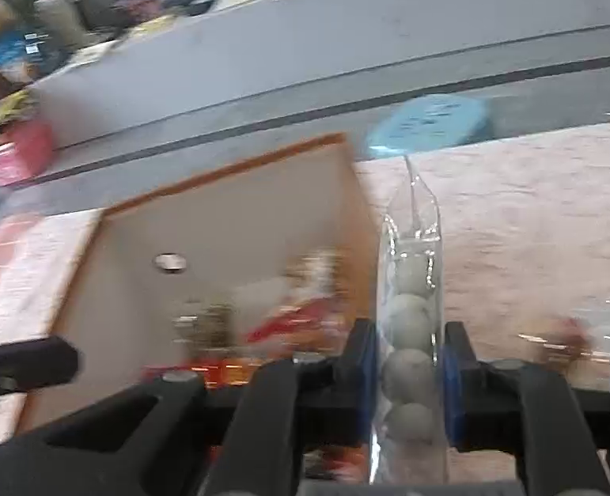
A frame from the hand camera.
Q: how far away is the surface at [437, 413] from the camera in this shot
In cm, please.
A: Approximately 12 cm.
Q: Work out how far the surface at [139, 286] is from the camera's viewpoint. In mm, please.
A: Approximately 507 mm.
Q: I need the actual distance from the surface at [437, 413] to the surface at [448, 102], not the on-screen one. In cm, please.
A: Approximately 112 cm.
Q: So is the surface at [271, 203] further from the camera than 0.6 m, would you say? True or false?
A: False.
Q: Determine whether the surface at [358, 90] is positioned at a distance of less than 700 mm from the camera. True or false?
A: False.
